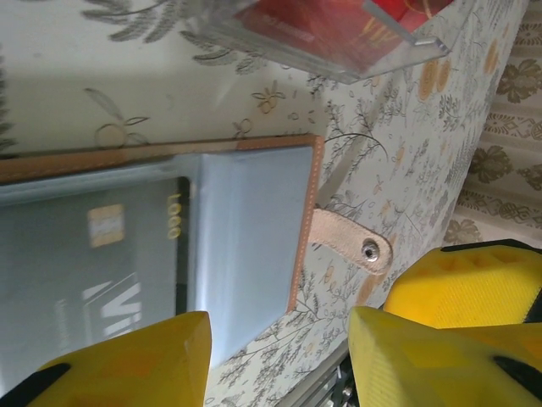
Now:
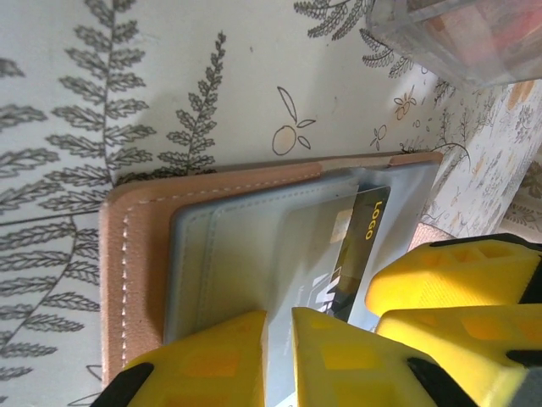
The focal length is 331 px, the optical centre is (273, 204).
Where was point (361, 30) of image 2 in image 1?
[182, 32]
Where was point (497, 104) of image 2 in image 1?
[403, 95]
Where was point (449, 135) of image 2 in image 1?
[345, 126]
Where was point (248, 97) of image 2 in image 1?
[48, 99]
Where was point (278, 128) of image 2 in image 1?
[98, 127]
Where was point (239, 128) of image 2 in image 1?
[44, 128]
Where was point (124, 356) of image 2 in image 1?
out of view
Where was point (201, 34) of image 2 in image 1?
out of view
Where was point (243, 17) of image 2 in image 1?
[14, 25]
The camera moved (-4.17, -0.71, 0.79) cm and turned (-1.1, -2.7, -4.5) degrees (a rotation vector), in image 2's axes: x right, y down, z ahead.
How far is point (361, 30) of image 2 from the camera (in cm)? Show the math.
Same point in image 1: (182, 32)
Lens distortion: small
Corrected for the turn = (182, 32) rotated by (1.1, 2.7, 4.5) degrees = (212, 20)
Shift in x = 212 - 361 = -149 px
Pixels from centre = 212 - 273 = -61 px
Depth = (focal length * move right - pixels from centre * move ahead) / shift = (331 * (-4.17) - (-61) * 0.79) / (-149) = (-1380.27 - (-48.19)) / (-149) = -1332.08 / (-149) = 8.9 cm
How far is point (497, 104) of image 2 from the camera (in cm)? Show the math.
Same point in image 1: (403, 95)
Lens distortion: small
Corrected for the turn = (403, 95) rotated by (1.1, 2.7, 4.5) degrees = (431, 97)
Shift in x = 431 - 497 = -66 px
Pixels from centre = 431 - 273 = 158 px
Depth = (focal length * move right - pixels from centre * move ahead) / shift = (331 * (-4.17) - 158 * 0.79) / (-66) = (-1380.27 - 124.82) / (-66) = -1505.09 / (-66) = 22.8 cm
